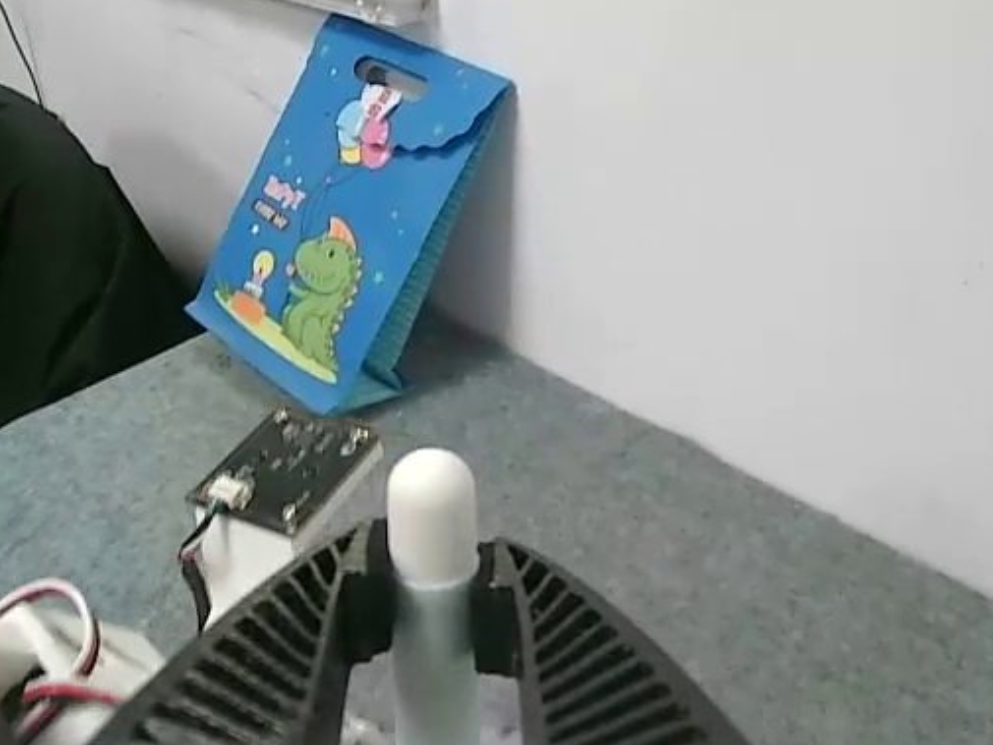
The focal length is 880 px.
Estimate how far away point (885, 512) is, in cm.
54.7
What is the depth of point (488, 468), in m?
0.598
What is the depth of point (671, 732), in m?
0.088
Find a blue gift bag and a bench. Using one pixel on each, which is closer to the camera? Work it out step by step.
Blue gift bag: at (352, 211), depth ≈ 67.7 cm
Bench: at (874, 704), depth ≈ 45.7 cm
Comparison: 45.7 < 67.7
Answer: bench
